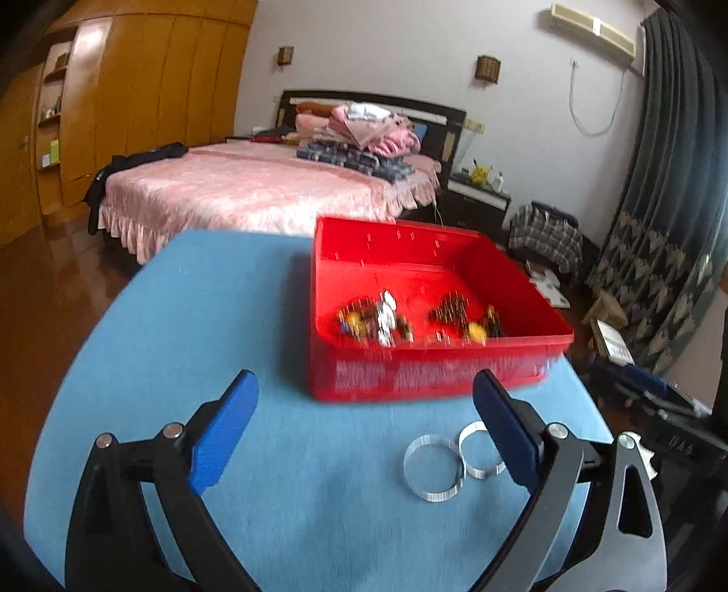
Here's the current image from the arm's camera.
[INFO] depth at point 188,104 (metres): 2.05
[INFO] depth reading for point 285,72 (metres): 2.23
[INFO] proximity winner point 435,110 vs point 290,185: point 290,185
[INFO] further back: point 468,518 or point 446,76: point 446,76
